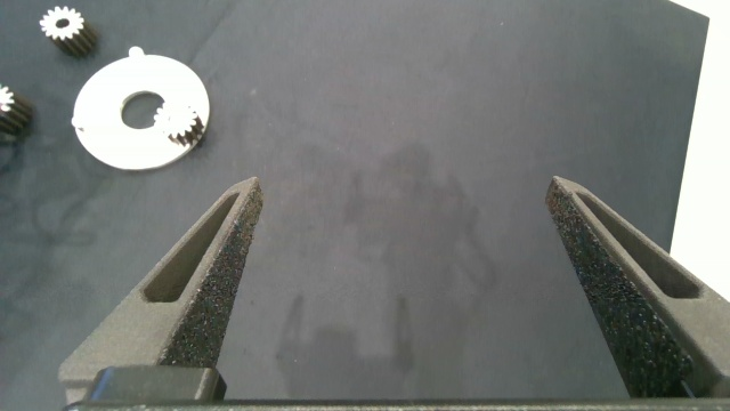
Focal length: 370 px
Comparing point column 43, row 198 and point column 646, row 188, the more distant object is point column 646, row 188.
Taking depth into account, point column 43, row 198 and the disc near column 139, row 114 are 12.8 cm apart.
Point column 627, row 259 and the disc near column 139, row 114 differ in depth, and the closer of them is point column 627, row 259.
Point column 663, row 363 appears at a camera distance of 7.4 cm.
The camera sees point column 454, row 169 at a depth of 43.8 cm.
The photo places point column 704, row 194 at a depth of 46.4 cm.
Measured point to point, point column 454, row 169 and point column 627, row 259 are 35.7 cm apart.
